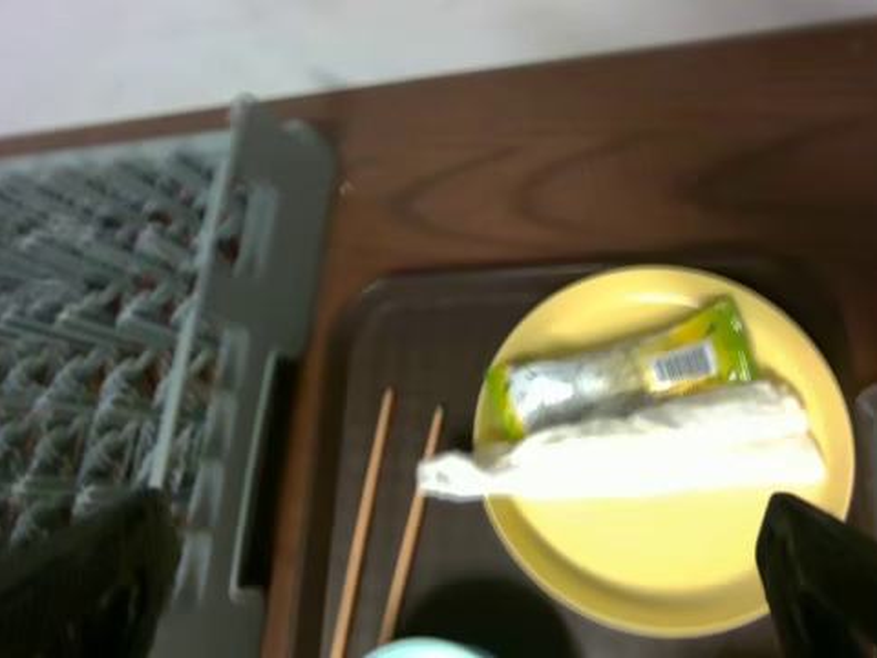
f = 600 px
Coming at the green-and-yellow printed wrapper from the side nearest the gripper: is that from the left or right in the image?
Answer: left
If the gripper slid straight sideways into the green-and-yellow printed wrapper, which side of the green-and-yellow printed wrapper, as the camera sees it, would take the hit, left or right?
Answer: left
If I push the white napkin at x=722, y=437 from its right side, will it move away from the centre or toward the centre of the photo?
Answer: toward the centre
